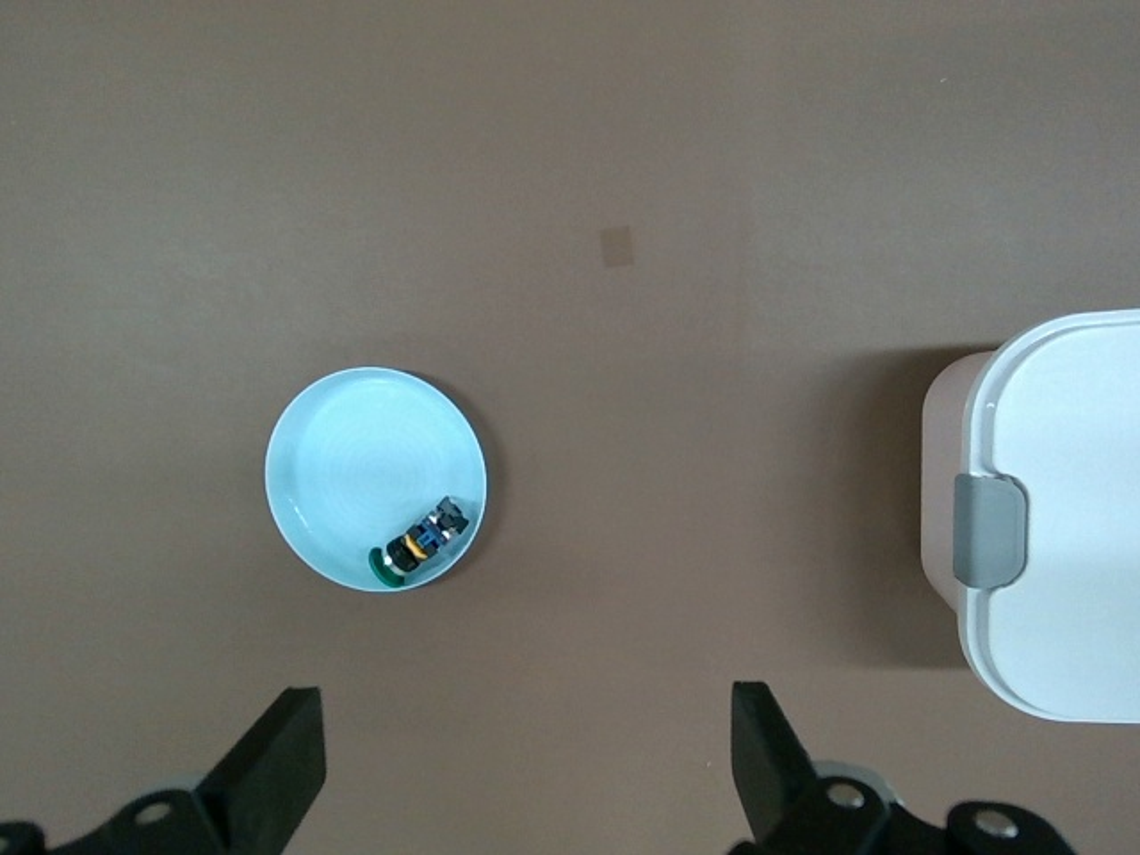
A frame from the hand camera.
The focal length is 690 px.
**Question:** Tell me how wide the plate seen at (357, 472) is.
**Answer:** About 0.185 metres, judging by the image.

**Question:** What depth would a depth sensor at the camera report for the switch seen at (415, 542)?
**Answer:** Maybe 0.537 metres.

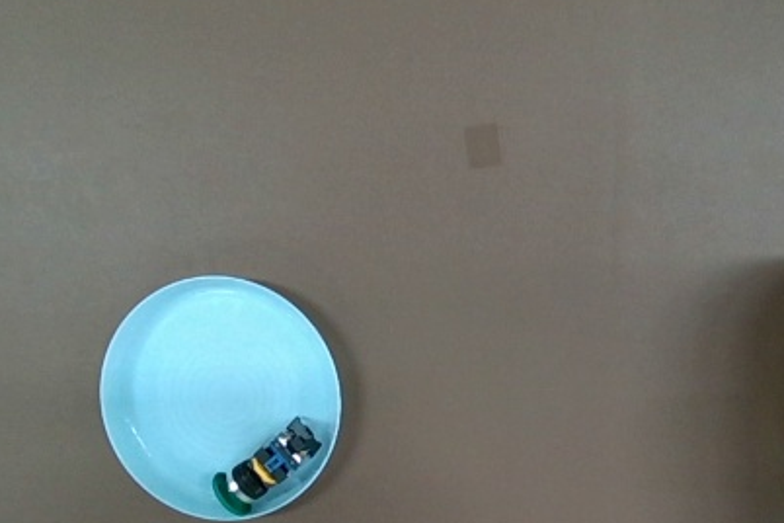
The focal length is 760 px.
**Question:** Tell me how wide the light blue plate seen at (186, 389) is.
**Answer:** About 0.187 metres, judging by the image.

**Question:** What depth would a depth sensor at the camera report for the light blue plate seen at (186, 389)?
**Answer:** Maybe 0.583 metres.

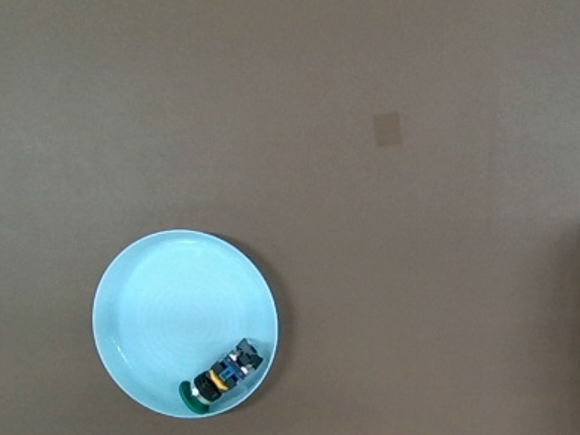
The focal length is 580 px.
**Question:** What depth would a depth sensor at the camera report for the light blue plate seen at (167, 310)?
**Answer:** Maybe 0.576 metres.

